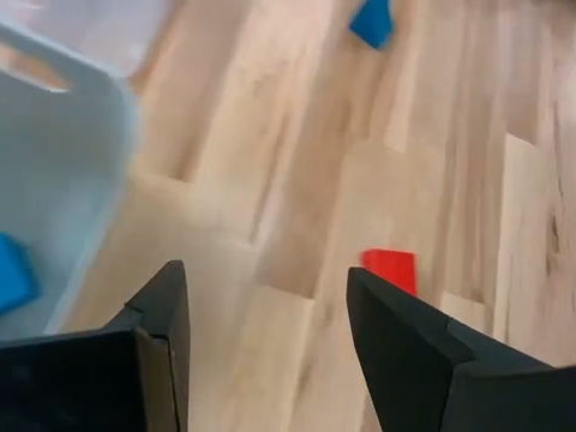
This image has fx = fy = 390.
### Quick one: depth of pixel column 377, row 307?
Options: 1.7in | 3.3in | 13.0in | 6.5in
3.3in

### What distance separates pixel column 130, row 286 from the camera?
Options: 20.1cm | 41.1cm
20.1cm

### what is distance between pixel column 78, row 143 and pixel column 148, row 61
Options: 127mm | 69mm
69mm

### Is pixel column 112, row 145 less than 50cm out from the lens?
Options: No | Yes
Yes

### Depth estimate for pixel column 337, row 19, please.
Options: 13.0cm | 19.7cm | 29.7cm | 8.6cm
29.7cm

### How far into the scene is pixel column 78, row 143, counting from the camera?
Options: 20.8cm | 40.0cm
20.8cm

